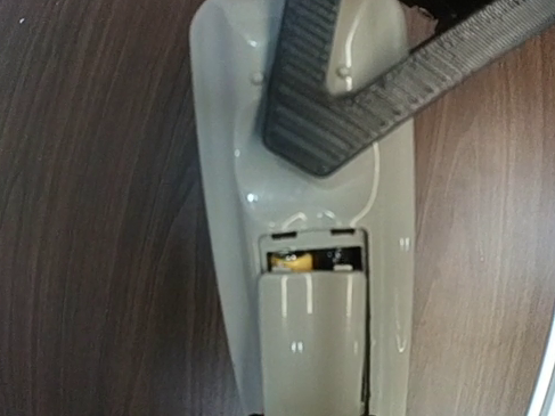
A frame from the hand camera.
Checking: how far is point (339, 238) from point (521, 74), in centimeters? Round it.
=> About 25 centimeters.
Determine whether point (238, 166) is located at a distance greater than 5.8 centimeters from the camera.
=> Yes.
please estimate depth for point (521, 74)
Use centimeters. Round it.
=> About 24 centimeters.
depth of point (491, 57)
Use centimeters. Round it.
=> About 6 centimeters.
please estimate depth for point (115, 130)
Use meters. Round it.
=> About 0.29 meters.
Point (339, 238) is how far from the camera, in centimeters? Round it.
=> About 8 centimeters.
